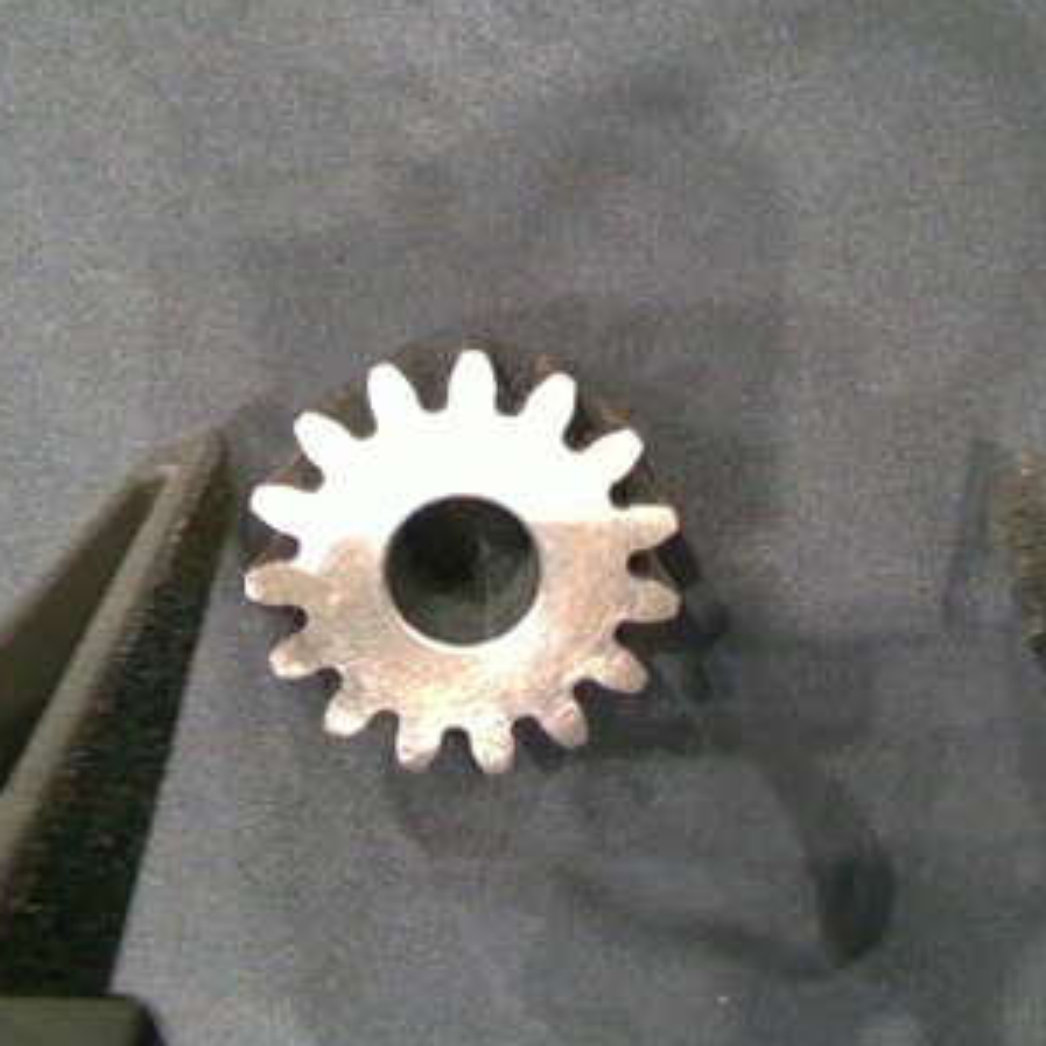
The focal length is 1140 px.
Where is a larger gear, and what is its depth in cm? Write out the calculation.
Position in the image: (467, 474)
Edges: (461, 355), (461, 729)
Size in pixels = 729 - 355 = 374 px
True size ≈ 3.6 cm
Distance from the camera = focal length · true size / size in pixels = 1140 · 3.6 / 374 = 11.0 cm
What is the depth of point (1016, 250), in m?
0.13
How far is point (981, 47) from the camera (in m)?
0.13
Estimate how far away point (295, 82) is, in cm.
12.6
